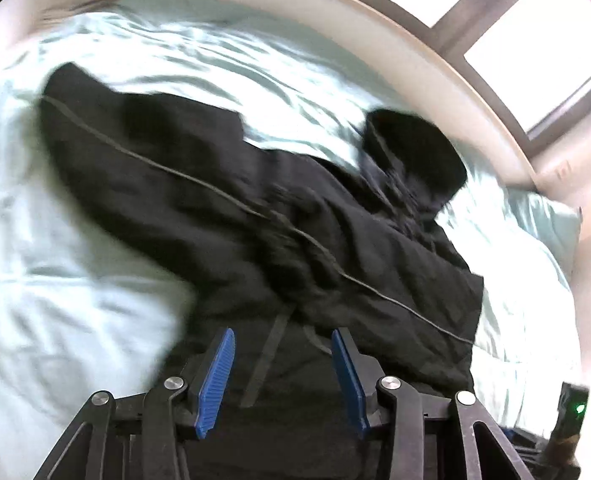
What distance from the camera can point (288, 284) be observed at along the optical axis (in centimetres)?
22.5

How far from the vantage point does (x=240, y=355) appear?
0.611 feet

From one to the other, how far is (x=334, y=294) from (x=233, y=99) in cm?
31.8

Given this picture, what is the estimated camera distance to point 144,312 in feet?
0.593

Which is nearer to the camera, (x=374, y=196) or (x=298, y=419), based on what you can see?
(x=298, y=419)

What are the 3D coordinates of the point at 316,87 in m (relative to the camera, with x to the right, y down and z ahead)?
(0.041, -0.288, 0.425)

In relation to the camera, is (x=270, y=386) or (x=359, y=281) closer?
(x=270, y=386)

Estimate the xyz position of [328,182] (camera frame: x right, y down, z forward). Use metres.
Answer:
(0.041, -0.071, 0.312)

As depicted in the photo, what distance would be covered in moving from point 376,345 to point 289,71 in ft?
1.514

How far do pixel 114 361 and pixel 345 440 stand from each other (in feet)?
0.695

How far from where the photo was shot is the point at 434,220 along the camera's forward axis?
40.0 centimetres

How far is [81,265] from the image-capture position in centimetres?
16.6

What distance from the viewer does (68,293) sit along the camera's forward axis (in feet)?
0.495

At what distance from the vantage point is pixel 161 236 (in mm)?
198

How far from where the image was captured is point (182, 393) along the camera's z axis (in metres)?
0.065

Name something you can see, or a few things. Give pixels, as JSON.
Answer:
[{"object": "pillow", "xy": [543, 213]}, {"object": "green light", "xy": [579, 408]}, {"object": "window", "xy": [535, 54]}]

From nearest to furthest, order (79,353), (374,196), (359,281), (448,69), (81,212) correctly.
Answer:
(79,353), (81,212), (359,281), (374,196), (448,69)

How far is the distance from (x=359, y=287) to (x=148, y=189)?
22.8 centimetres
